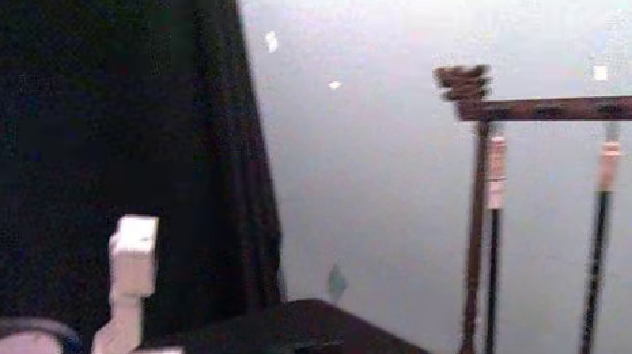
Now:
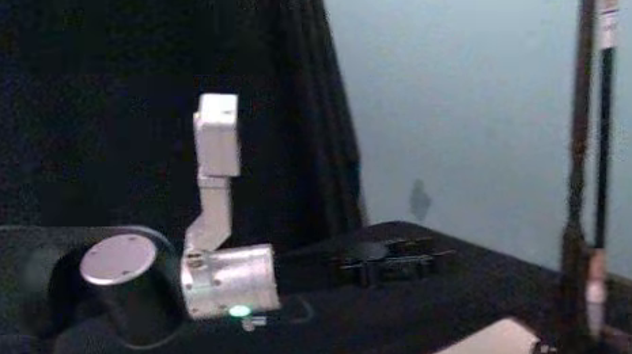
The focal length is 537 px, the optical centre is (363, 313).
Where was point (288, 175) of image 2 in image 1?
[209, 248]
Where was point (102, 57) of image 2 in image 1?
[23, 124]
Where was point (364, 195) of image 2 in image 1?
[284, 272]
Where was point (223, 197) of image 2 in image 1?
[135, 312]
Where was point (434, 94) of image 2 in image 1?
[353, 191]
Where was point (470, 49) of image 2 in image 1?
[387, 158]
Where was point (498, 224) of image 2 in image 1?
[407, 317]
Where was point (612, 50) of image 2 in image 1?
[498, 211]
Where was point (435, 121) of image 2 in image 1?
[353, 215]
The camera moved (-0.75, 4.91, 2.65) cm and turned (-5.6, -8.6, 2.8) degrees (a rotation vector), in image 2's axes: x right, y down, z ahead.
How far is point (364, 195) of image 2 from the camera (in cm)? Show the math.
Match in image 1: (284, 272)
Lens distortion: small
With the camera's turn undone = (284, 272) rotated by (5.6, 8.6, -2.8) degrees = (362, 221)
Disparity in y = 221 − 195 = 26 px
Pixels from centre = 221 − 313 = -92 px
Depth = (focal length × move down − pixels from centre × move ahead) ÷ disparity = (537 × 4.91 − (-92) × 2.65) ÷ 26 = (2636.67 − (-243.8)) ÷ 26 = 2880.47 ÷ 26 = 110.8 cm
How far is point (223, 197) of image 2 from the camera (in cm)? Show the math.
Match in image 1: (135, 312)
Lens distortion: small
With the camera's turn undone = (135, 312) rotated by (5.6, 8.6, -2.8) degrees = (223, 269)
Disparity in y = 269 − 197 = 72 px
Pixels from centre = 269 − 313 = -44 px
Depth = (focal length × move down − pixels from centre × move ahead) ÷ disparity = (537 × 4.91 − (-44) × 2.65) ÷ 72 = (2636.67 − (-116.6)) ÷ 72 = 2753.27 ÷ 72 = 38.2 cm
